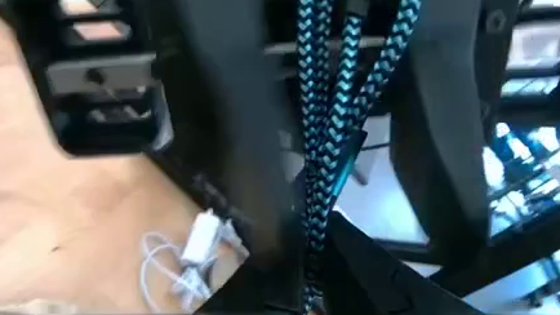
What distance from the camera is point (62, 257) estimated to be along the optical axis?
39.7 centimetres

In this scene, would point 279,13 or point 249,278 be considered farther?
point 279,13

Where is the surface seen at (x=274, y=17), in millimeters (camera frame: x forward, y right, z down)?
(128, -2, -43)

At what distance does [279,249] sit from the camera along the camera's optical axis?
0.257ft

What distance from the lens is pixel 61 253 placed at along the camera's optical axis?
39.9cm

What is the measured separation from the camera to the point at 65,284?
383 mm

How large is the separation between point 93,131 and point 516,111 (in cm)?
14.7

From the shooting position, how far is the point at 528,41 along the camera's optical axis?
5.20 inches

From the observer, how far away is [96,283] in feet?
1.330

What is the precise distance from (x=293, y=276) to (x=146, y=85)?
0.305ft

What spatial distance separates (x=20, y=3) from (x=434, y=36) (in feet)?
0.384

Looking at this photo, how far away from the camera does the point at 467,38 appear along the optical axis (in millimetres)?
95

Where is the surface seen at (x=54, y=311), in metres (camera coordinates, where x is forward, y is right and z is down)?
(0.360, -0.198, 0.136)

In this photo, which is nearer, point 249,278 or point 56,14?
point 249,278

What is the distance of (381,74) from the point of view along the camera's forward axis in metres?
0.091

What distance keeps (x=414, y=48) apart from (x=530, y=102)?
80 millimetres

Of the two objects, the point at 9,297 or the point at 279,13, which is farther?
the point at 9,297
